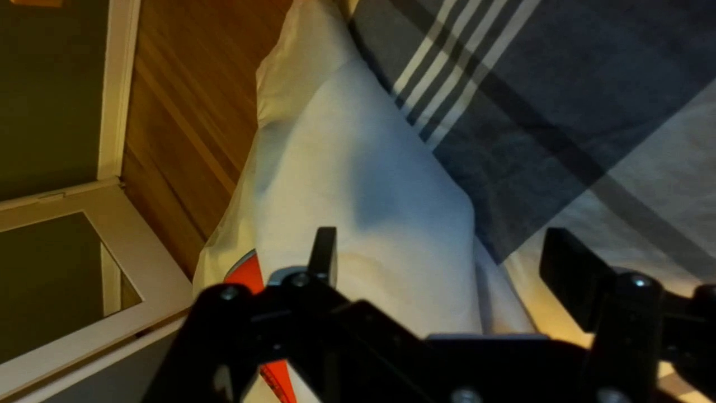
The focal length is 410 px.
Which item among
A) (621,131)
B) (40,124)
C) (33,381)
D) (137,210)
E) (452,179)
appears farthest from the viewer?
(137,210)

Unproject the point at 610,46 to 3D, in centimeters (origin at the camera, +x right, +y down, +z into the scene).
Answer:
(8.5, -5.3, 14.0)

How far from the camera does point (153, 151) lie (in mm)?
1956

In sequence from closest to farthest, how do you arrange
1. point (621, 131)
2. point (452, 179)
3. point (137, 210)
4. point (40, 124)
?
point (621, 131) → point (452, 179) → point (40, 124) → point (137, 210)

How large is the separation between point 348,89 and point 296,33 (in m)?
0.069

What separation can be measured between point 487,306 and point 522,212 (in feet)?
0.160

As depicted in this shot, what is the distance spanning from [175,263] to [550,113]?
220.8 centimetres

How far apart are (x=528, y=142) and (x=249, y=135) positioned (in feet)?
4.336

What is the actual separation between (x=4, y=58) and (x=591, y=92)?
6.628 feet

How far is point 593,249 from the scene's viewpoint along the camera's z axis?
0.533 ft

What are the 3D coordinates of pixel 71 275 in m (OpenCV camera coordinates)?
(-1.589, 0.396, 2.253)

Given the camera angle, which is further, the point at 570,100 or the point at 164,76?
the point at 164,76

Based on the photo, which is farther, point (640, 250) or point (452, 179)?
point (452, 179)

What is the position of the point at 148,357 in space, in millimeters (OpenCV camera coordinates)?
(-908, 659, 1753)

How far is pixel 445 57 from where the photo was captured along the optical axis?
182mm

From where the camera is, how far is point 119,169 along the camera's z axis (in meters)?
2.312

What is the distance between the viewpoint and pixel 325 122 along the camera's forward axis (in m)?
0.209

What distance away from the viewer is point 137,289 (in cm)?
191.8

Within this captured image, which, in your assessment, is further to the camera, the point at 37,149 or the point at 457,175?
the point at 37,149

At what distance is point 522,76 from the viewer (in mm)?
162

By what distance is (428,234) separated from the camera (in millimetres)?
183

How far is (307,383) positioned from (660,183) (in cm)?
13.4

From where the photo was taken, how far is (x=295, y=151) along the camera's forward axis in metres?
0.220
